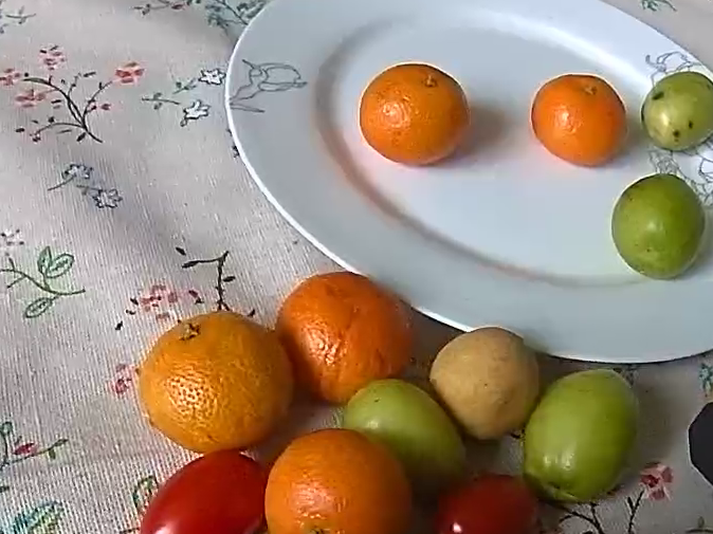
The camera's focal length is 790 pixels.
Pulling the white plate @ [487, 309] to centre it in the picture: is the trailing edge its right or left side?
right

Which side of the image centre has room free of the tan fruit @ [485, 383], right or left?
left

